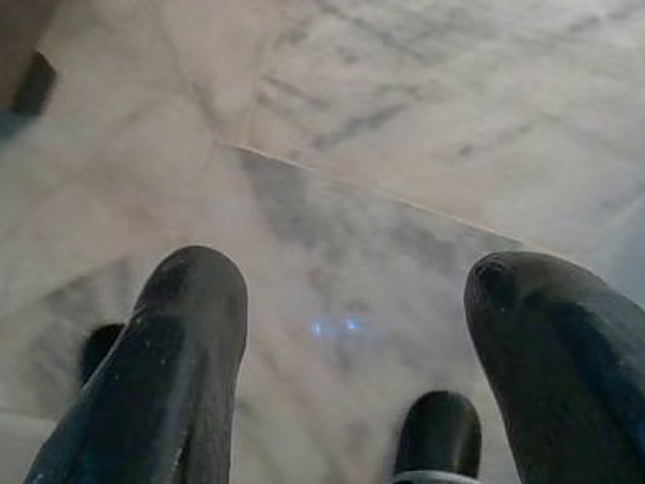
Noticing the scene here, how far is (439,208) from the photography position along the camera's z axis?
63.9 cm

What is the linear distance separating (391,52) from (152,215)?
0.944 feet

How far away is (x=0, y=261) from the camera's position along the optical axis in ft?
2.271

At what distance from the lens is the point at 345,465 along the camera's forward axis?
632 millimetres

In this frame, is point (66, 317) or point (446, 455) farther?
point (66, 317)

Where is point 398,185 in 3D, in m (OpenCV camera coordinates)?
(0.072, -0.054, 0.644)

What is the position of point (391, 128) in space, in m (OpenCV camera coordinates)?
(0.066, -0.110, 0.648)

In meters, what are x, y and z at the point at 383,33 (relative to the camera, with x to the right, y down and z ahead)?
(0.059, -0.203, 0.654)

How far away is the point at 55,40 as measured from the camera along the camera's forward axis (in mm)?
693

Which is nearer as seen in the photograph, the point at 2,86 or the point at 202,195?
the point at 2,86

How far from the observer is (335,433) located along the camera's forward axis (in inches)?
24.99

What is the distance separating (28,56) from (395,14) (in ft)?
1.136

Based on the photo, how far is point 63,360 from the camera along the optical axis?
0.668 m

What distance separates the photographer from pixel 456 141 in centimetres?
64.1

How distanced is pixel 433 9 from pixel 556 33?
0.384ft

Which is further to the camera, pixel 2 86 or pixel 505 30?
pixel 505 30

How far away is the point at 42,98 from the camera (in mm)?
678

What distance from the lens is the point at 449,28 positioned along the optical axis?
2.123ft

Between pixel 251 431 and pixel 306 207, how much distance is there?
22.5 cm

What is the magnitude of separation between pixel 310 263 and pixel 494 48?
0.268 meters

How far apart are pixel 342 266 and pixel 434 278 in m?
0.088
